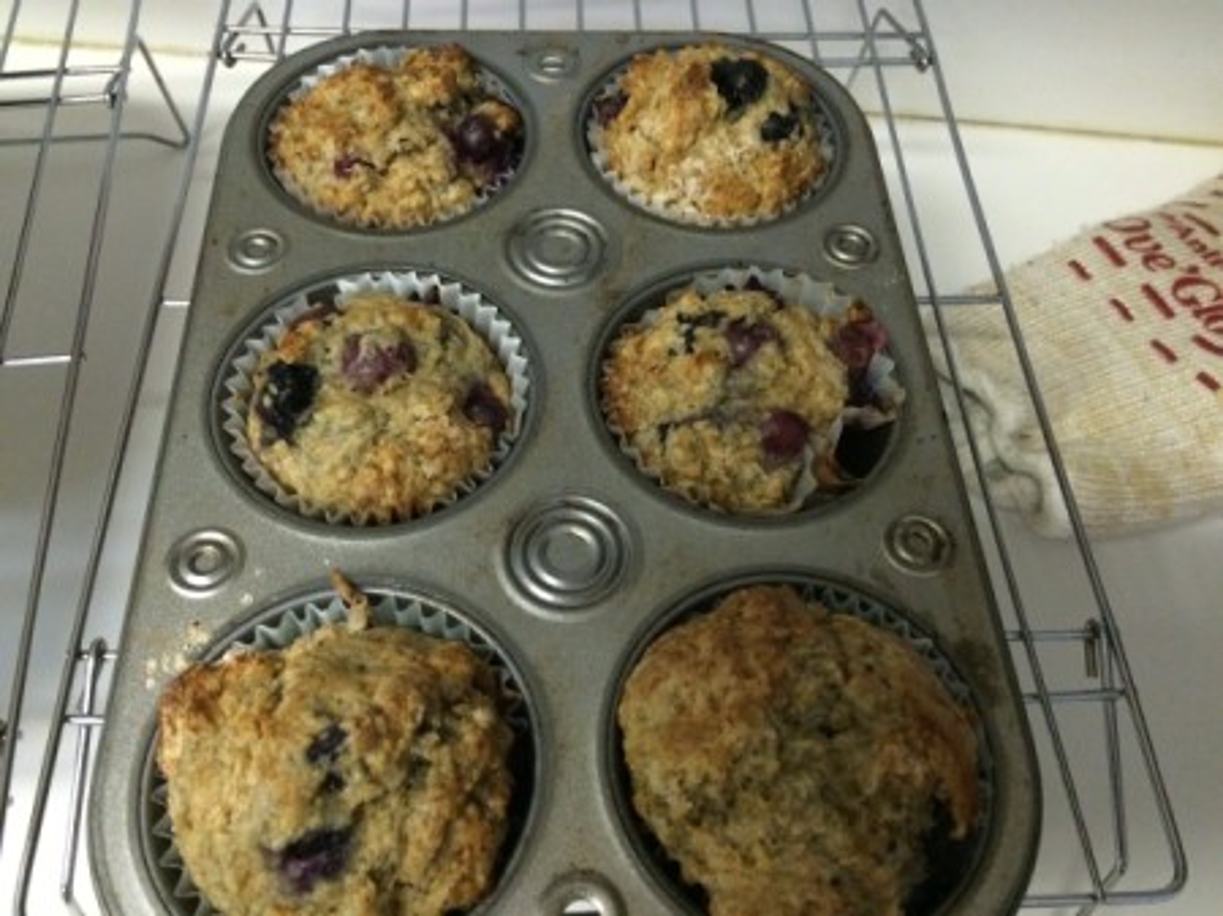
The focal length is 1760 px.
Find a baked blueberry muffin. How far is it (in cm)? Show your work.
Location: (338, 776)
Edge pixels: (167, 778), (509, 773)
Span in the image = √((509 - 167)² + (778 - 773)²) = 342 px
Real span ≈ 6.5 cm
Depth = focal length · real span / span in the image = 1760 · 6.5 / 342 = 33.5 cm
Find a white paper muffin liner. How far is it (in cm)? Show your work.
Location: (341, 294)
Edge pixels: (218, 422), (517, 335)
Span in the image = √((517 - 218)² + (422 - 335)²) = 311 px
Real span ≈ 7.1 cm
Depth = focal length · real span / span in the image = 1760 · 7.1 / 311 = 40.2 cm
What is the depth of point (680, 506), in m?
0.371
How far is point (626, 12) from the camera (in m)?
0.534
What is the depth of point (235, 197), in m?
0.416
